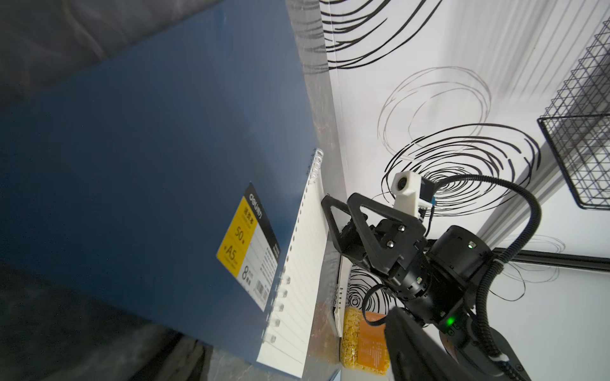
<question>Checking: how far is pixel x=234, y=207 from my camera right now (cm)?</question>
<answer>11.9 cm</answer>
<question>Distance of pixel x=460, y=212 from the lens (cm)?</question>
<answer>61.2 cm</answer>
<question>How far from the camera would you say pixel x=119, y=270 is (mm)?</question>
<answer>66 mm</answer>
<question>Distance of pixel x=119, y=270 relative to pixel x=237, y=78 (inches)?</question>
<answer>3.8 in</answer>
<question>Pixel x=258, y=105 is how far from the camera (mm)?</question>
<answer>138 mm</answer>
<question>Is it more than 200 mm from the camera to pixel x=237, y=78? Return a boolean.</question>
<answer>false</answer>
